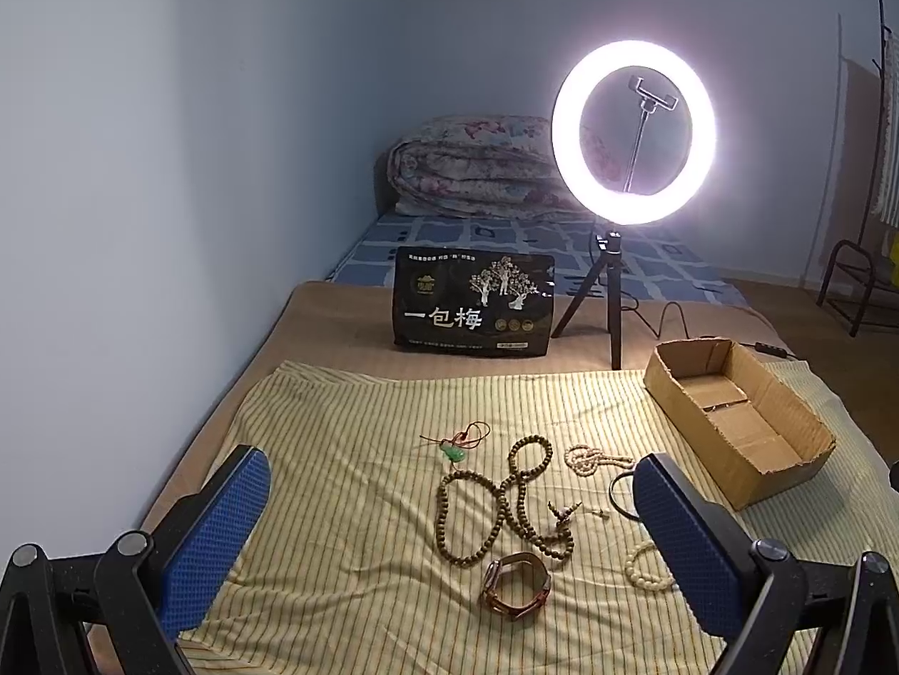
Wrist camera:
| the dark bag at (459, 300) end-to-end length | 23.6 cm. |
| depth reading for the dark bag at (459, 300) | 64.3 cm. |
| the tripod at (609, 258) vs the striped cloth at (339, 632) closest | The striped cloth. |
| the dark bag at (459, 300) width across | 15.4 cm. |
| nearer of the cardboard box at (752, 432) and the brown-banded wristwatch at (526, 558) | The brown-banded wristwatch. |
